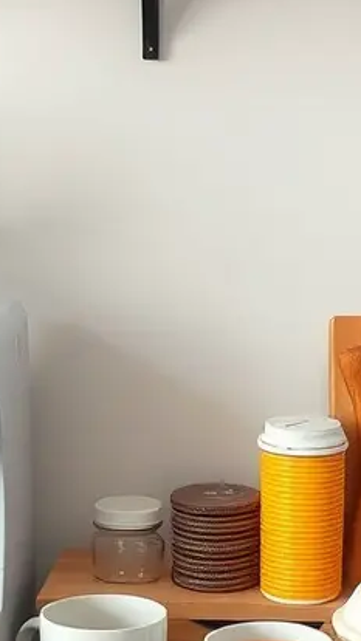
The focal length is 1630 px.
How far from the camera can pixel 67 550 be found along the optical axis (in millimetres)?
1538

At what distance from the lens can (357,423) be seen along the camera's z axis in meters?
1.49

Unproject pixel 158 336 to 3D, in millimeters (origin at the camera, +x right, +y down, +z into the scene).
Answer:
(-20, 15, 1534)

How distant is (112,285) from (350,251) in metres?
0.22

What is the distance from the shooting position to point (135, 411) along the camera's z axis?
1.54 meters

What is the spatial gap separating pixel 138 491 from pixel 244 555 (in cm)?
17

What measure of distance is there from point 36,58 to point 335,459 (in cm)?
46

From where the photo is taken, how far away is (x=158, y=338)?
5.03 feet

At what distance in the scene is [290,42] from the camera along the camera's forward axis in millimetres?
1488

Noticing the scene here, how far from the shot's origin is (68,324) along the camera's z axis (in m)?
1.53

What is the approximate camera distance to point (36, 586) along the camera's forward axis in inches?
60.2

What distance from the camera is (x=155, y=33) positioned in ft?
4.85

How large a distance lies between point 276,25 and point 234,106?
8 cm

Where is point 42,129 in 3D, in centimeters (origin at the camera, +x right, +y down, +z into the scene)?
(-13, -18, 151)

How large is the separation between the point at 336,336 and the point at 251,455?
0.47ft

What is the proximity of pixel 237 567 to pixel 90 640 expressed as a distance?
0.24m

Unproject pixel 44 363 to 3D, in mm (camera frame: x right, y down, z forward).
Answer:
(-128, 40, 1539)

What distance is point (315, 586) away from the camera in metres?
1.38
